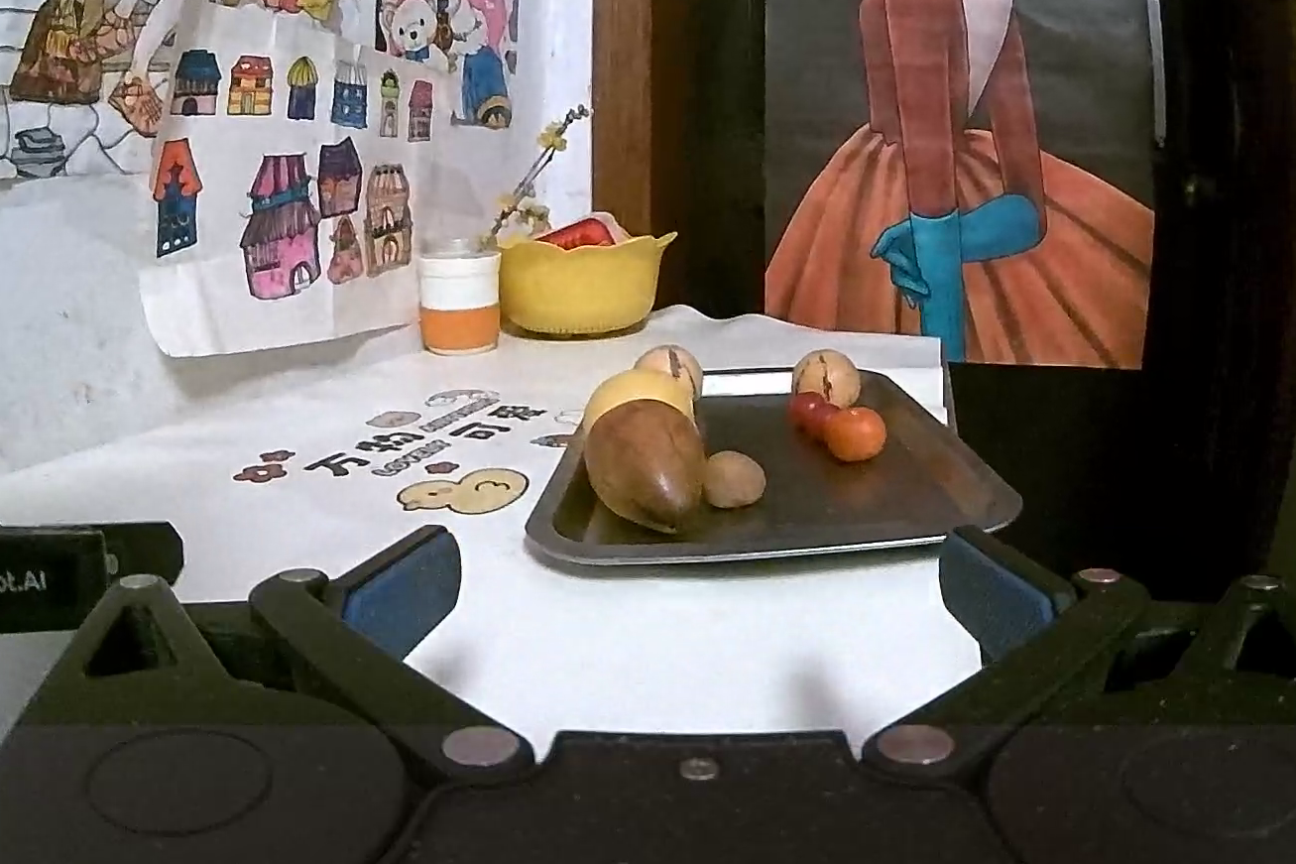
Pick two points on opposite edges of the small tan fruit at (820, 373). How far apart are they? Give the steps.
True size ≈ 4.4 cm
Opposite edges: (797, 366), (861, 386)
Apparent size = √((861 - 797)² + (386 - 366)²) = 67 px
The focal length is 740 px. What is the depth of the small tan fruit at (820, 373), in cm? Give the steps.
Distance = focal length × true size / apparent size = 740 × 4.4 / 67 = 48.6 cm
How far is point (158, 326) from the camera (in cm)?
39.7
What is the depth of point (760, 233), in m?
1.093
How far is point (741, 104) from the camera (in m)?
1.060
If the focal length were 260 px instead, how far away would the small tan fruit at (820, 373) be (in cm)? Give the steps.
Distance = focal length × true size / apparent size = 260 × 4.4 / 67 = 17.1 cm
